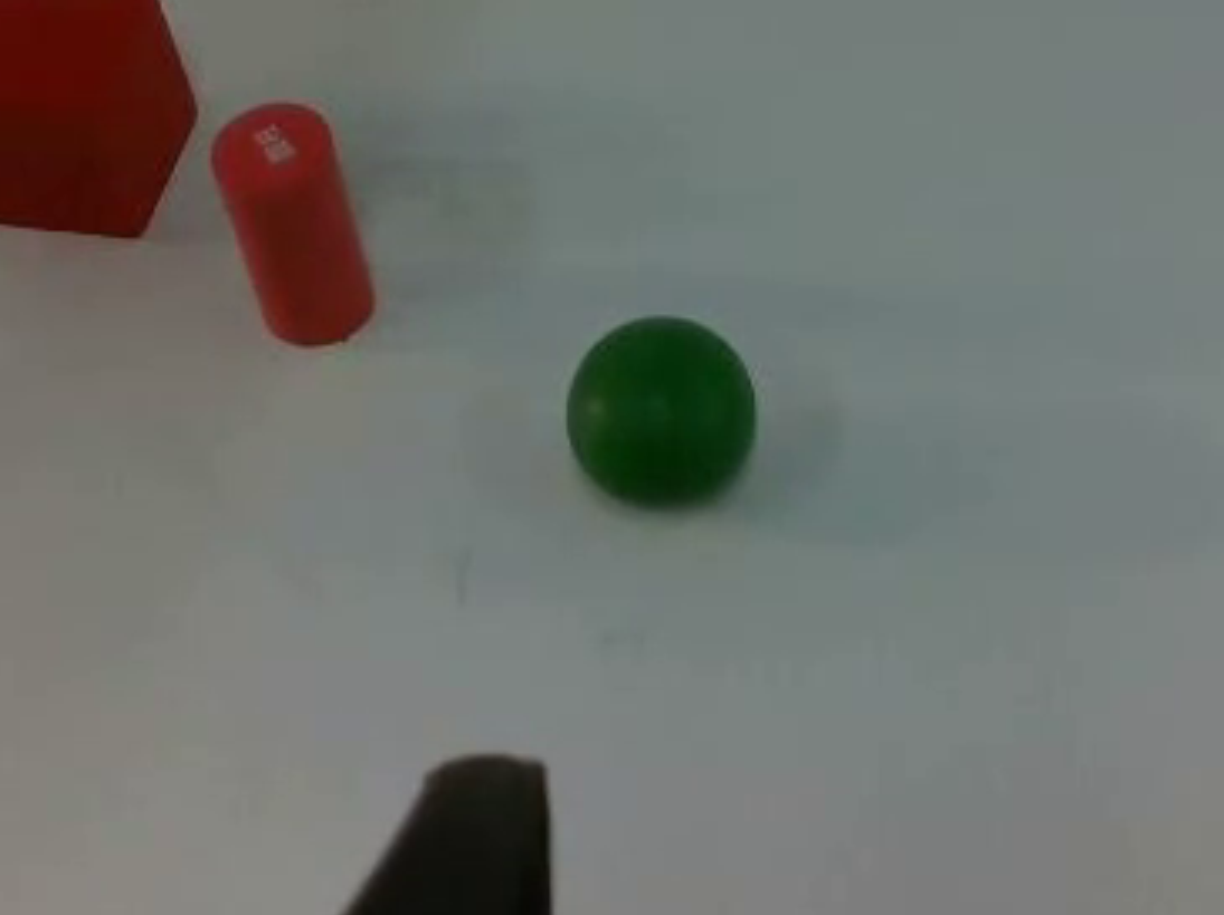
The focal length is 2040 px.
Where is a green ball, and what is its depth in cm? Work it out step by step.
Location: (662, 400)
Opposite edges: (568, 412), (756, 412)
Apparent size = 756 - 568 = 188 px
Physical size ~ 4.2 cm
Depth = focal length * physical size / apparent size = 2040 * 4.2 / 188 = 45.6 cm
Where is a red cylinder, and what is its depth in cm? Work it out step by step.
Location: (276, 159)
Opposite edges: (241, 238), (351, 210)
Apparent size = sqrt((351 - 241)**2 + (238 - 210)**2) = 114 px
Physical size ~ 2.7 cm
Depth = focal length * physical size / apparent size = 2040 * 2.7 / 114 = 48.3 cm
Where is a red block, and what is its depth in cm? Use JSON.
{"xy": [51, 85], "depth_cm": 50.9}
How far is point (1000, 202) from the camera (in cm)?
53.5
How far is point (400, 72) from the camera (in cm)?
58.3
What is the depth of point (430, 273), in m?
0.531
